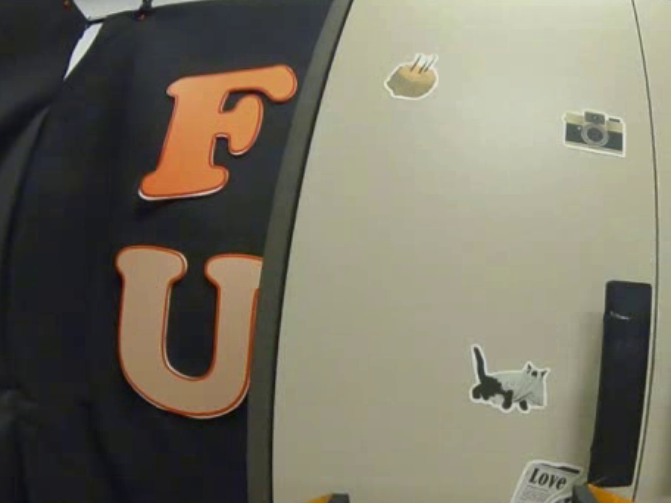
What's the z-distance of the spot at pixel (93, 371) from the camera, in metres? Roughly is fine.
Roughly 0.83 metres
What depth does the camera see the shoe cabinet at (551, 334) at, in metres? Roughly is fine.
Roughly 0.27 metres
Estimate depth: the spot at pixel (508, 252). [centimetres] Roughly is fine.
Roughly 29 centimetres
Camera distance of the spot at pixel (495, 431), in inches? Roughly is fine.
Roughly 11 inches
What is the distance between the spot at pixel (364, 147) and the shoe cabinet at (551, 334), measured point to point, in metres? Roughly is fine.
Roughly 0.20 metres
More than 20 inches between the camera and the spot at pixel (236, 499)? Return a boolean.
True
